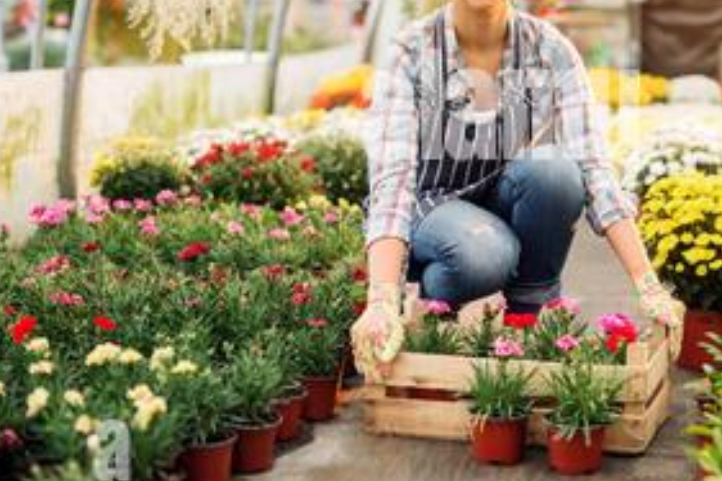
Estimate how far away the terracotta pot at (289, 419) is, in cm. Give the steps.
Edges: (292, 392), (289, 442)
True size ≈ 11.2 cm
Apparent size = √((292 − 289)² + (442 − 392)²) = 50 px
Focal length ≈ 1330 px
Distance from the camera = focal length × true size / apparent size = 1330 × 11.2 / 50 = 297.9 cm
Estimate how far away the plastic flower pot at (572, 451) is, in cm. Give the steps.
Edges: (547, 451), (603, 451)
True size ≈ 11.4 cm
Apparent size = 603 − 547 = 56 px
Distance from the camera = focal length × true size / apparent size = 1330 × 11.4 / 56 = 270.8 cm
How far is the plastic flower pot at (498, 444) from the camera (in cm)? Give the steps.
Edges: (469, 441), (525, 441)
True size ≈ 11.6 cm
Apparent size = 525 − 469 = 56 px
Distance from the camera = focal length × true size / apparent size = 1330 × 11.6 / 56 = 275.5 cm
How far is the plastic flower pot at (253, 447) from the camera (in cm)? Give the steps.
Edges: (256, 423), (256, 474)
True size ≈ 10.3 cm
Apparent size = 474 − 423 = 51 px
Distance from the camera = focal length × true size / apparent size = 1330 × 10.3 / 51 = 268.6 cm
